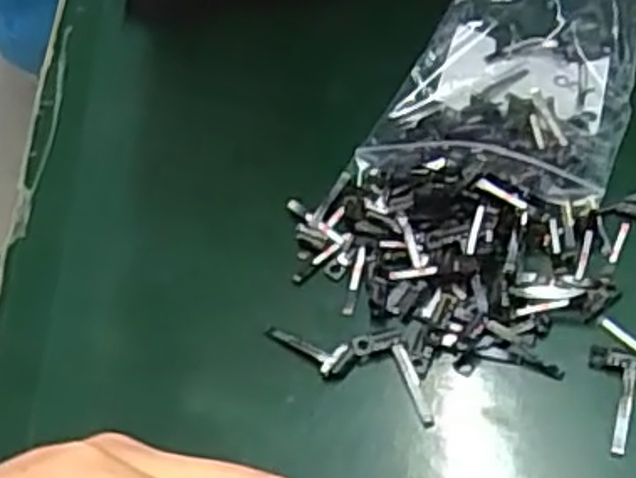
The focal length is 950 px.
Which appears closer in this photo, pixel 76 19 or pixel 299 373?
pixel 299 373

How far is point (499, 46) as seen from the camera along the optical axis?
0.41 m

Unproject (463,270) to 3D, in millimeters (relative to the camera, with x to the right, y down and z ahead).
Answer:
(51, 11, 334)

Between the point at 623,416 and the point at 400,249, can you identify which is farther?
the point at 400,249

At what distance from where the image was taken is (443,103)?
1.263 ft

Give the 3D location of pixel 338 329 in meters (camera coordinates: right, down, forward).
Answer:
(0.007, 0.031, 0.338)

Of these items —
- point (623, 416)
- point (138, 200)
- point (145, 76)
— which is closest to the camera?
point (623, 416)

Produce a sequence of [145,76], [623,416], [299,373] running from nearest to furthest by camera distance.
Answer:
1. [623,416]
2. [299,373]
3. [145,76]

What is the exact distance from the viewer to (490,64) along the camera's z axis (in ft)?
1.34

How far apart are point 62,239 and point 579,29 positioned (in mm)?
231

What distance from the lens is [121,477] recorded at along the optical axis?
25.1 cm

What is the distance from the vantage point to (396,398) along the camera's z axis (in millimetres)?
321

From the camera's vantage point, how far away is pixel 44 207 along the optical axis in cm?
40.2

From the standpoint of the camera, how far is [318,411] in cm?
32.4

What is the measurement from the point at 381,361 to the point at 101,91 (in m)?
0.20

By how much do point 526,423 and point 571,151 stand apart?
103mm

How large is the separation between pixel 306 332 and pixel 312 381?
0.02 meters

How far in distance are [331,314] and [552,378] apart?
0.267 ft

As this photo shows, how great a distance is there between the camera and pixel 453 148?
345mm

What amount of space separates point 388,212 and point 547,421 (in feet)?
0.31

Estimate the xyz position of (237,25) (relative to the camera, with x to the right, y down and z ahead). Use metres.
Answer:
(-0.039, -0.103, 0.457)

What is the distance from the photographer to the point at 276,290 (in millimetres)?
357

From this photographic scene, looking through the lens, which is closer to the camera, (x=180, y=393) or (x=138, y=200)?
(x=180, y=393)
